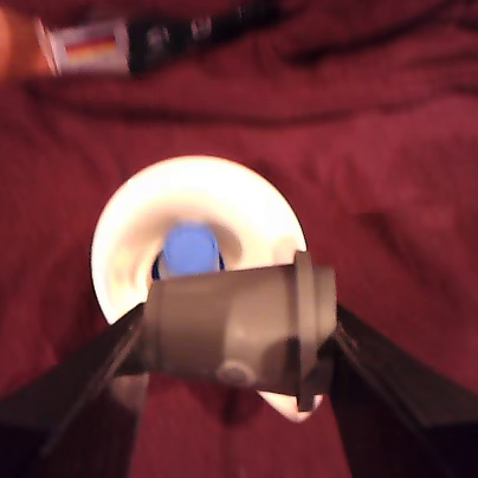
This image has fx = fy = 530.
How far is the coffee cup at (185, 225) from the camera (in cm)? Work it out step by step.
Actual span: about 7.9 cm
Edges: (91, 257), (280, 194)
Span in pixels = sqrt((280 - 91)^2 + (257 - 194)^2) = 199 px
Distance from the camera = focal length * actual span / span in pixels = 530 * 7.9 / 199 = 21.0 cm
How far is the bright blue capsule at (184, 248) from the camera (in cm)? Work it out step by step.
Actual span: about 2.4 cm
Edges: (163, 251), (217, 244)
Span in pixels = sqrt((217 - 163)^2 + (251 - 244)^2) = 54 px
Distance from the camera = focal length * actual span / span in pixels = 530 * 2.4 / 54 = 23.6 cm
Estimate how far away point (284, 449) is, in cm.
25.3
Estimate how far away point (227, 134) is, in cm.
31.1
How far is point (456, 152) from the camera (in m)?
0.329
